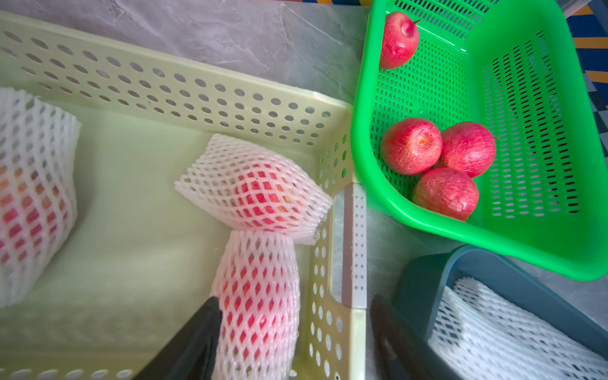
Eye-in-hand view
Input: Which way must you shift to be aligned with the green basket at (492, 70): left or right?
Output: The green basket at (492, 70)? right.
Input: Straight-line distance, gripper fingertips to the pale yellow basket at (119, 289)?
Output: It's 7in.
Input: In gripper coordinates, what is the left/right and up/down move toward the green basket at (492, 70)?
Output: Go 12in right and 4in up.
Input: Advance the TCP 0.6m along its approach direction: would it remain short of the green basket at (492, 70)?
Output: Nope
